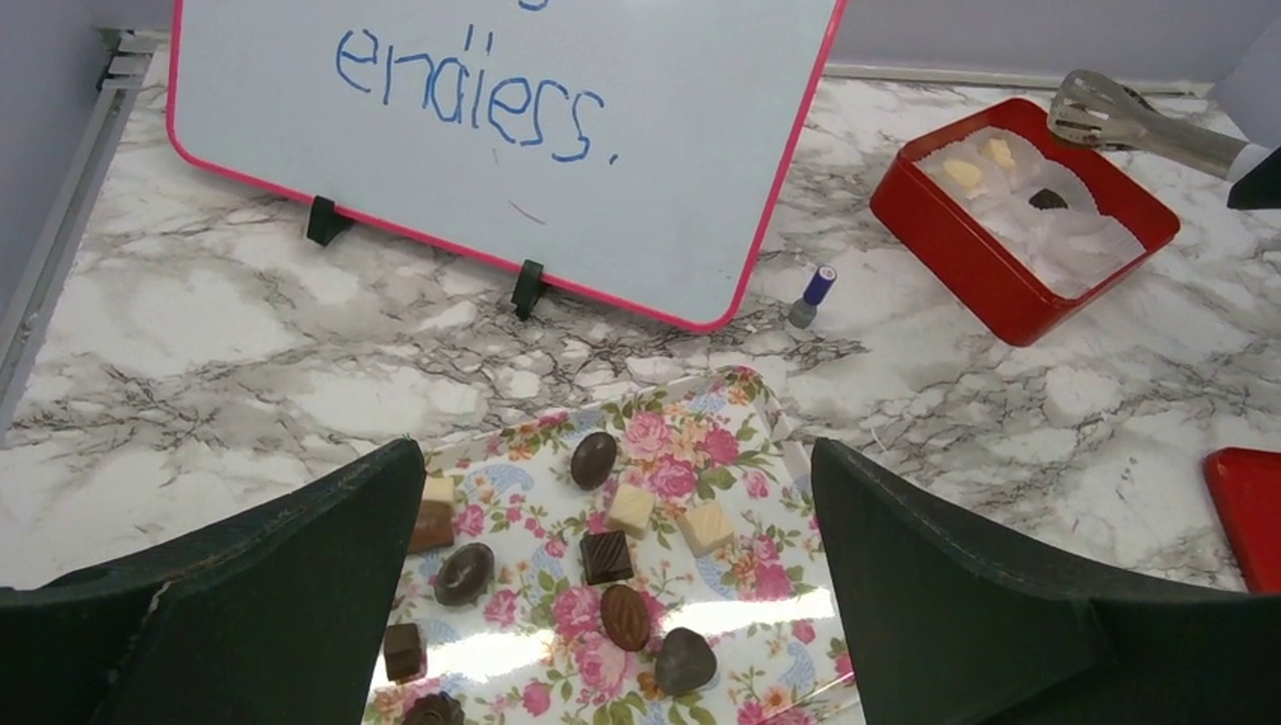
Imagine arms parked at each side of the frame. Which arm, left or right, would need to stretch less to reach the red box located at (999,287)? right
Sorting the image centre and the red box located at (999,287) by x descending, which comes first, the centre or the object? the object
